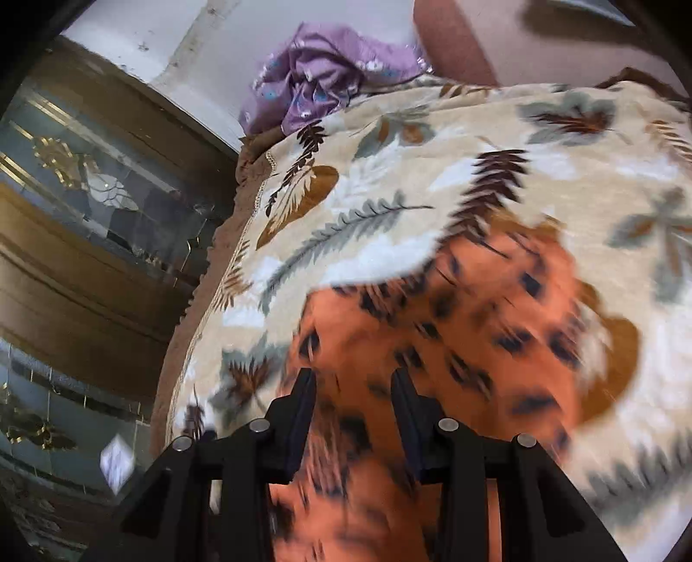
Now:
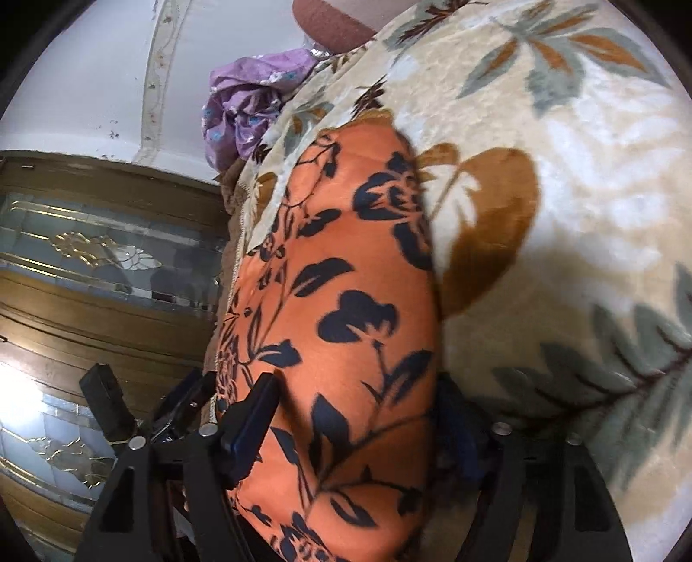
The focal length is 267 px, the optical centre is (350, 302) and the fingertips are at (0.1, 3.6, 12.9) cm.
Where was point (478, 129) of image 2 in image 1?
[618, 292]
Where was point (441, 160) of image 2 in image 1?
[584, 299]
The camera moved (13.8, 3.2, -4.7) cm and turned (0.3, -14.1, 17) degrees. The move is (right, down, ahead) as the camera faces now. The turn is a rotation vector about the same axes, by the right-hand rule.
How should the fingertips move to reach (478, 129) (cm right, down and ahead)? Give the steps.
Same point in image 1: (618, 292)
Lens distortion: too large to triangulate
Depth by eye ≈ 11.7 cm
Right of the camera ≈ 7.5 cm
Down from the camera ≈ -10.1 cm
From the fingertips = (right, down, depth) - fingertips = (7.5, -10.1, 11.7) - (0.1, 3.6, 12.9) = (7.4, -13.7, -1.2) cm
Is that point where the fingertips would close? no
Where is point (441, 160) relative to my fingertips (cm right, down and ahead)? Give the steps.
Same point in image 1: (584, 299)
Lens distortion: too large to triangulate
Depth by eye ≈ 13.8 cm
Right of the camera ≈ 5.5 cm
Down from the camera ≈ -8.6 cm
From the fingertips = (right, down, depth) - fingertips = (5.5, -8.6, 13.8) - (0.1, 3.6, 12.9) = (5.4, -12.2, 0.9) cm
Is that point where the fingertips would close? no
